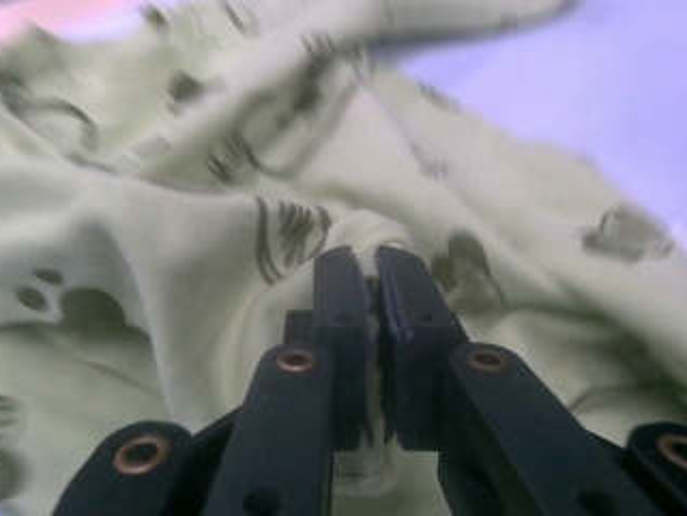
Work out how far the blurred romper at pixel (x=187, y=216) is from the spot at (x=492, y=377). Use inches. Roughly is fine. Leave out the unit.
3

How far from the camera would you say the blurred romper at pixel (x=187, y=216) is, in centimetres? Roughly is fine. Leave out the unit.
10

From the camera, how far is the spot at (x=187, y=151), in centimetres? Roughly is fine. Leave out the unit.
17

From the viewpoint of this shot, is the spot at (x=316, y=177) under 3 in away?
no

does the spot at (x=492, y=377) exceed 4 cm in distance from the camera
yes

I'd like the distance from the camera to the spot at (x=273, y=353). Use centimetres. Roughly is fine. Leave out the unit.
7

